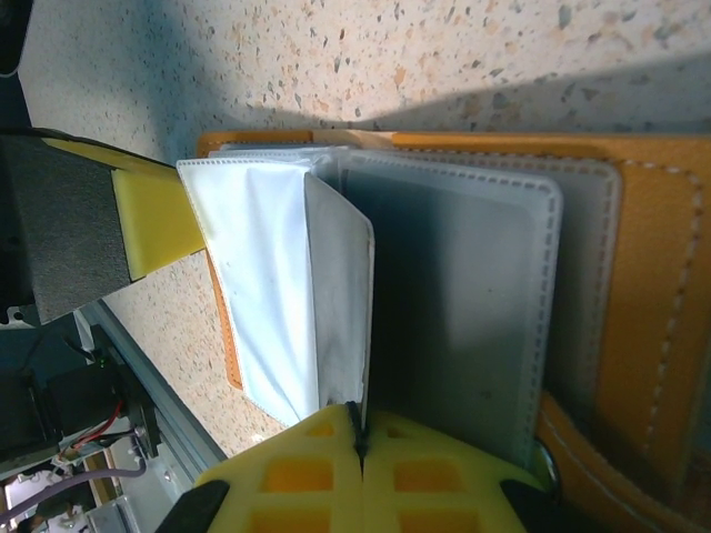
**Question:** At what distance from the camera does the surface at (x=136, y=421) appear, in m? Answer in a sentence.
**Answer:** The camera is separated from the surface at (x=136, y=421) by 0.440 meters.

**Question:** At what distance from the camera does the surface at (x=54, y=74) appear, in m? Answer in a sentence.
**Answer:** The camera is separated from the surface at (x=54, y=74) by 0.374 meters.

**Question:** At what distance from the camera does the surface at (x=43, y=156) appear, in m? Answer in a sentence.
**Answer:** The camera is separated from the surface at (x=43, y=156) by 0.127 meters.

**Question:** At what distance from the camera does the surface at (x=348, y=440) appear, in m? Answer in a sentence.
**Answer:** The camera is separated from the surface at (x=348, y=440) by 0.075 meters.

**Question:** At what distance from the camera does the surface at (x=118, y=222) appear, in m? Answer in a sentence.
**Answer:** The camera is separated from the surface at (x=118, y=222) by 0.134 meters.

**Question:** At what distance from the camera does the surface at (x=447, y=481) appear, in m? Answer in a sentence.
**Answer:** The camera is separated from the surface at (x=447, y=481) by 0.069 meters.

